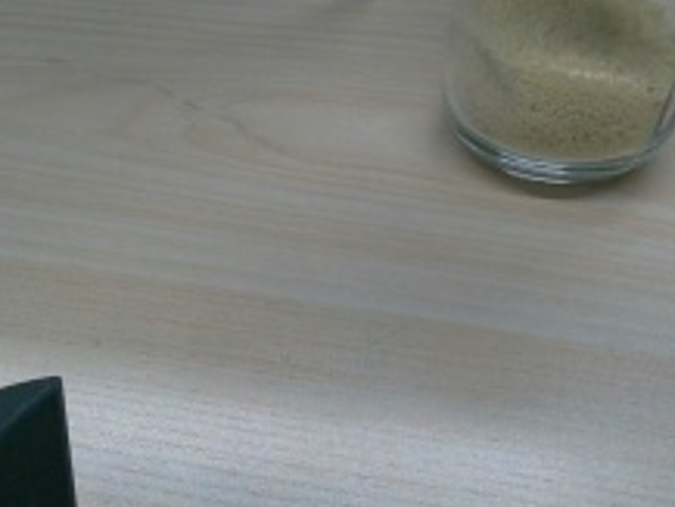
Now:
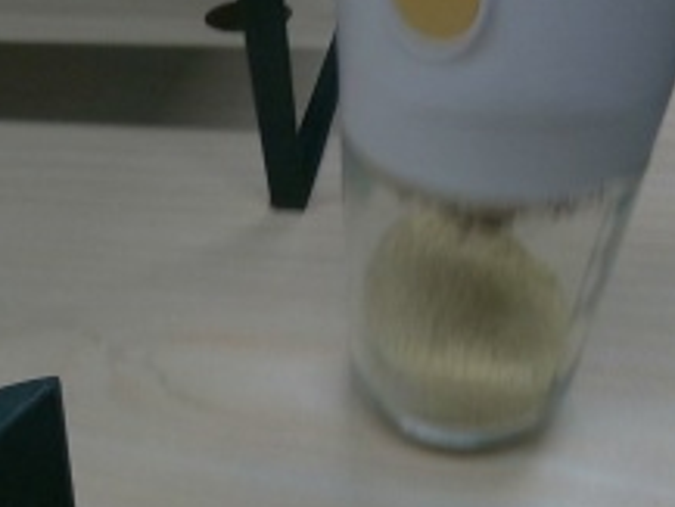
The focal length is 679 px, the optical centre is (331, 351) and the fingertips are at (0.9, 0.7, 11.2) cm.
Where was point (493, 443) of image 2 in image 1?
[591, 181]
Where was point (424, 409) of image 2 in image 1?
[528, 129]
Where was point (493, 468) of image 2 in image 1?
[589, 207]
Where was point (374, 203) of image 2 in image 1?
out of view
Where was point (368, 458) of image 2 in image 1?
[461, 194]
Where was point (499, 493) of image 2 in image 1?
[596, 229]
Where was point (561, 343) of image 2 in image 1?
[674, 66]
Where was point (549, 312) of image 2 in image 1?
[658, 42]
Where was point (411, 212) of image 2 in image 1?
out of view
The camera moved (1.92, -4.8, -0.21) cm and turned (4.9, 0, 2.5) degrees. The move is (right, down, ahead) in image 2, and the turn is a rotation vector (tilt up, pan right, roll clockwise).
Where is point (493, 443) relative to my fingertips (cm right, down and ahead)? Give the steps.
Same point in image 1: (591, 181)
Lens distortion: small
Corrected for the turn = (591, 181) rotated by (-4.9, 0, -2.5) degrees = (580, 231)
Parallax in y = 231 - 443 = -212 px
Pixels from centre = 231 - 351 = -120 px
Depth = (focal length * move down - pixels from centre * move ahead) / parallax = (679 * (-4.8) - (-120) * (-0.21)) / (-212) = (-3259.2 - 25.2) / (-212) = -3284.4 / (-212) = 15.5 cm
Right of the camera = (x - centre x) * depth / focal length = (493 - 331) * 15.5 / 679 = 3.7 cm
Down from the camera = (y - centre y) * depth / focal length = (443 - 351) * 15.5 / 679 = 2.1 cm
Offset = (right, down, depth) - fingertips = (3.7, 2.1, 15.5) - (0.9, 0.7, 11.2) = (2.8, 1.4, 4.3) cm
If I closed now, would that point be between the fingertips? no
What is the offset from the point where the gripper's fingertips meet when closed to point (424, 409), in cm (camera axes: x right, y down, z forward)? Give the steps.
Same point in image 1: (528, 129)
Lens distortion: small
Corrected for the turn = (528, 129) rotated by (-4.9, 0, -2.5) degrees = (515, 184)
Parallax in y = 184 - 409 = -225 px
Pixels from centre = 184 - 351 = -167 px
Depth = (focal length * move down - pixels from centre * move ahead) / parallax = (679 * (-4.8) - (-167) * (-0.21)) / (-225) = (-3259.2 - 35.07) / (-225) = -3294.27 / (-225) = 14.6 cm
Right of the camera = (x - centre x) * depth / focal length = (424 - 331) * 14.6 / 679 = 2.0 cm
Down from the camera = (y - centre y) * depth / focal length = (409 - 351) * 14.6 / 679 = 1.2 cm
Offset = (right, down, depth) - fingertips = (2.0, 1.2, 14.6) - (0.9, 0.7, 11.2) = (1.1, 0.5, 3.4) cm
If I closed now, would that point be between the fingertips? no
